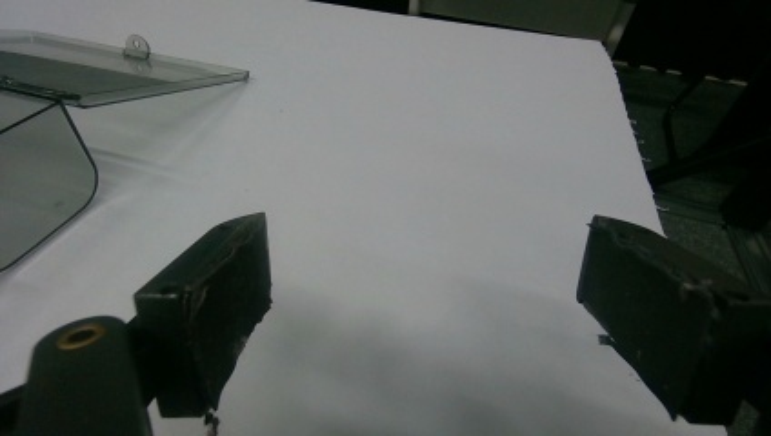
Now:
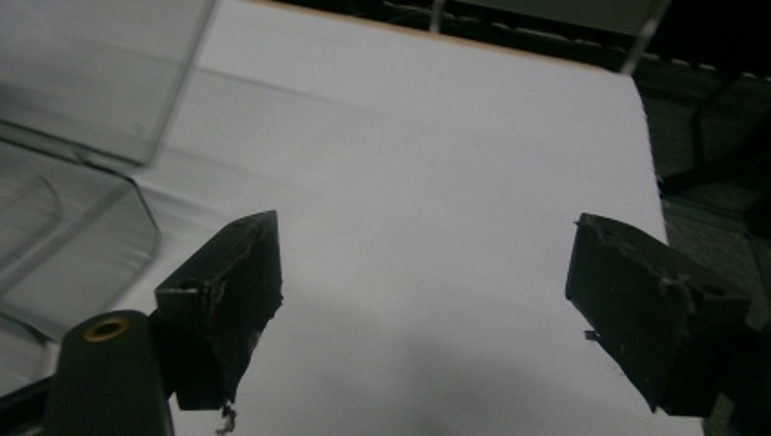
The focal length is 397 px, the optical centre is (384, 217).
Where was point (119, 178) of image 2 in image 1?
[46, 101]
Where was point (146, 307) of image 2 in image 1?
[79, 249]
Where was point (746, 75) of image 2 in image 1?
[709, 78]
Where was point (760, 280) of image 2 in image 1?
[740, 269]
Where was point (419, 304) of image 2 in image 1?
[385, 237]
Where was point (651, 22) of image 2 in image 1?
[618, 28]
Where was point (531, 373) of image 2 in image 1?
[508, 297]
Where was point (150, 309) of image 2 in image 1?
[83, 250]
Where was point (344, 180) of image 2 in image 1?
[307, 131]
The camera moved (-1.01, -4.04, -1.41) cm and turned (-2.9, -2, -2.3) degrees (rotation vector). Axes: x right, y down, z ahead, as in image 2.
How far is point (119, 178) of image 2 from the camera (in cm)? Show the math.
Same point in image 1: (46, 101)
Lens distortion: small
Corrected for the turn = (46, 101) rotated by (2.9, 2, 2.3) degrees = (69, 69)
Shift in y = 69 - 178 = -109 px
Pixels from centre = 69 - 217 = -148 px
Depth = (focal length · move down - pixels from centre · move ahead) / shift = (397 · (-4.04) - (-148) · (-1.41)) / (-109) = (-1603.88 - 208.68) / (-109) = -1812.56 / (-109) = 16.6 cm
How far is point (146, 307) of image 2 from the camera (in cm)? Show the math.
Same point in image 1: (79, 249)
Lens distortion: small
Corrected for the turn = (79, 249) rotated by (2.9, 2, 2.3) degrees = (100, 217)
Shift in y = 217 - 307 = -90 px
Pixels from centre = 217 - 217 = 0 px
Depth = (focal length · move down - pixels from centre · move ahead) / shift = (397 · (-4.04) - 0 · (-1.41)) / (-90) = (-1603.88 - 0) / (-90) = -1603.88 / (-90) = 17.8 cm
